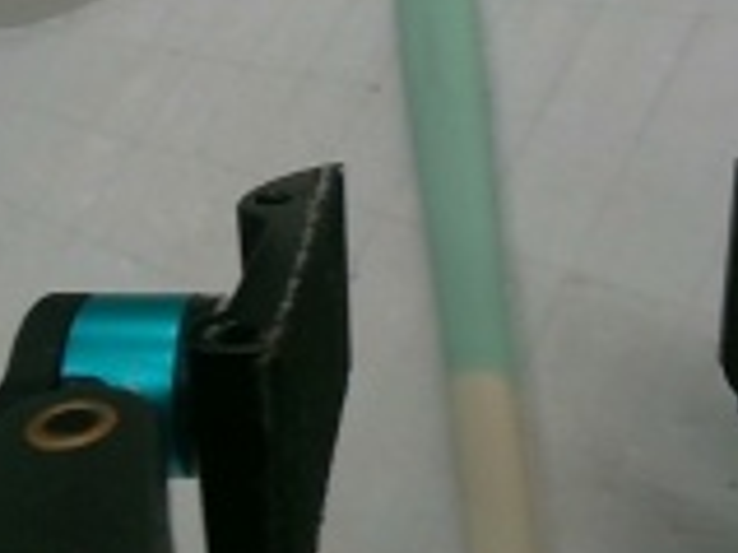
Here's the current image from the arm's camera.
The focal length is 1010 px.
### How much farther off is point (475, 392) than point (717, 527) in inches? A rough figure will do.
The camera's distance to point (475, 392) is greater than its distance to point (717, 527) by 1 inch.

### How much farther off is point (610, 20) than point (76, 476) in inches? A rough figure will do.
The camera's distance to point (610, 20) is greater than its distance to point (76, 476) by 4 inches.

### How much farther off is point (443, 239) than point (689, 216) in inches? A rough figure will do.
The camera's distance to point (443, 239) is greater than its distance to point (689, 216) by 1 inch.

